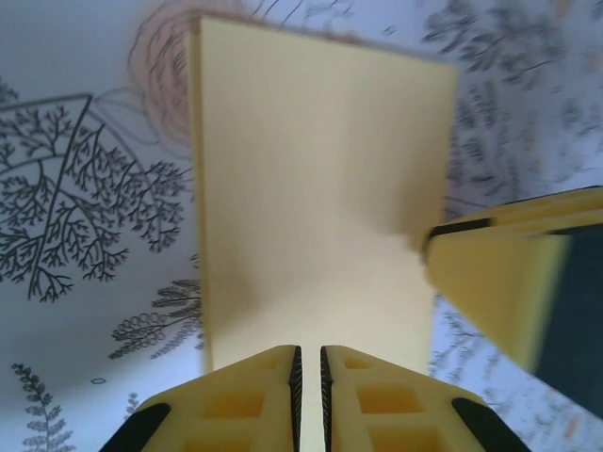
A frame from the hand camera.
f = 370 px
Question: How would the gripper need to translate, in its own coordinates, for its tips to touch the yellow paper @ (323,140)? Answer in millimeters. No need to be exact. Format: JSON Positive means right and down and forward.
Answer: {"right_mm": 4, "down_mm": -45, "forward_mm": 48}

